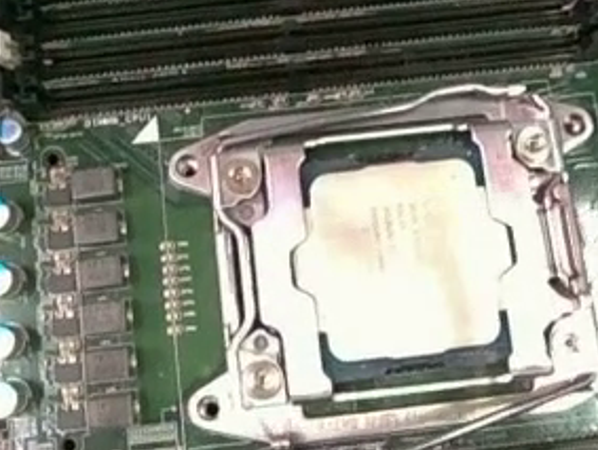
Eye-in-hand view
(1) What is the depth value of the surface at (539, 75)? I need it in centimeters. Roughly is fine. Write numbers in words.
Solution: Twenty-one centimetres.
(2) how far away is the surface at (119, 41) from the camera in this shot
I need it in centimeters. Roughly is fine. Write numbers in words.
Solution: Twenty centimetres.
(3) Say the depth of the surface at (489, 24). I need it in centimeters. Roughly is fine. Write numbers in words.
Solution: Twenty centimetres.
(4) From the camera's point of view, is the surface at (324, 413) more than 10 centimetres away? (yes/no)
Solution: Yes.
(5) dist the surface at (446, 13) to the surface at (539, 75)? I need it in centimeters. Roughly is fine. Write numbers in words.
Solution: Three centimetres.
(6) Camera-to-surface at (275, 315) range? I need it in centimeters. Roughly is fine. Write numbers in words.
Solution: Nineteen centimetres.
